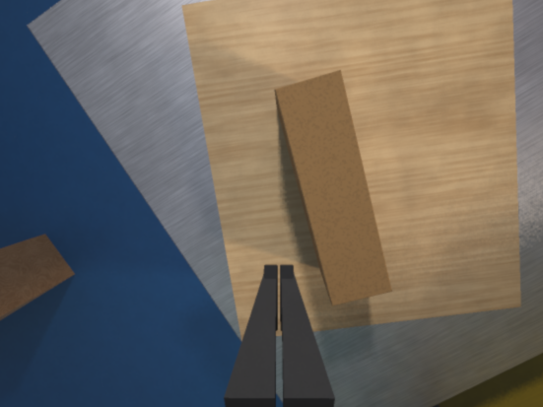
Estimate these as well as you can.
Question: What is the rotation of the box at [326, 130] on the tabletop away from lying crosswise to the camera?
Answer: 74°

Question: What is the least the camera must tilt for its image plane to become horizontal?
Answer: 10°

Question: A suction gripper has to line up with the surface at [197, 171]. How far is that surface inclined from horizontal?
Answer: 0°

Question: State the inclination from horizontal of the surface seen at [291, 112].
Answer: 0°

